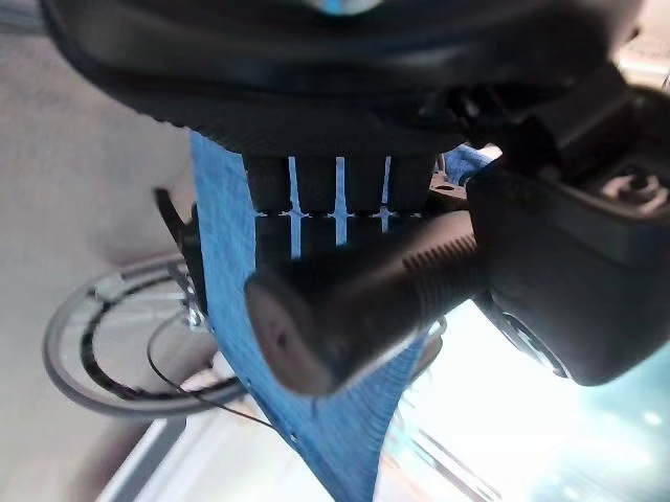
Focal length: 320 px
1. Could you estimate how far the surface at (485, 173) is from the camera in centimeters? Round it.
about 8cm
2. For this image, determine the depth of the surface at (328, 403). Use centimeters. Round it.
about 30cm
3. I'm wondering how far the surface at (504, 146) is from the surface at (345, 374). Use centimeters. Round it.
about 6cm
